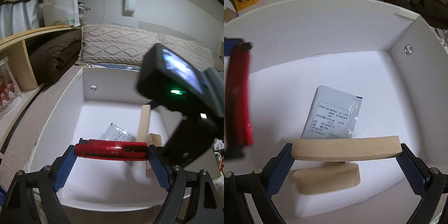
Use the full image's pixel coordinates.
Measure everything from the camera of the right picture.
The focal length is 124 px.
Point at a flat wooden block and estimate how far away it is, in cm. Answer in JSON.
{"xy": [346, 148], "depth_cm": 9.9}
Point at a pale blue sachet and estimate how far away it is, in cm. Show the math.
Location: (333, 114)
Edge pixels: (309, 110), (355, 125)
Size in pixels = sqrt((355 - 309)^2 + (125 - 110)^2) = 48 px
Actual size: about 6.8 cm
Depth = focal length * actual size / size in pixels = 124 * 6.8 / 48 = 17.6 cm
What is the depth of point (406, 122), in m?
0.21
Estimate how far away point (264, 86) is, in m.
0.17
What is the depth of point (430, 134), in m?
0.18
